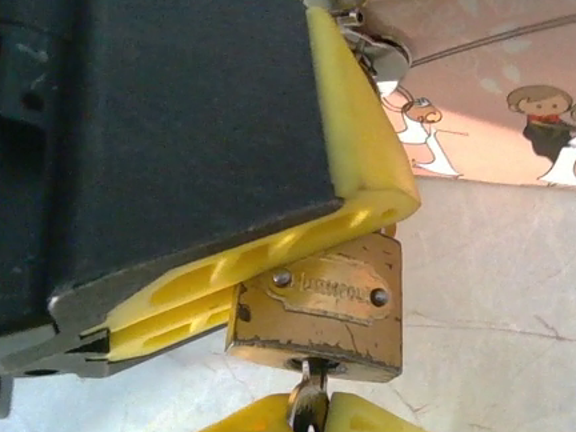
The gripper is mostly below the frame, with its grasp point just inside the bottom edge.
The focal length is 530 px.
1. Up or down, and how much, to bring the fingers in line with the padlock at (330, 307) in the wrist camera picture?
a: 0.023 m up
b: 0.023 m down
a
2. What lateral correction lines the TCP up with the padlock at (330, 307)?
0.003 m to the right
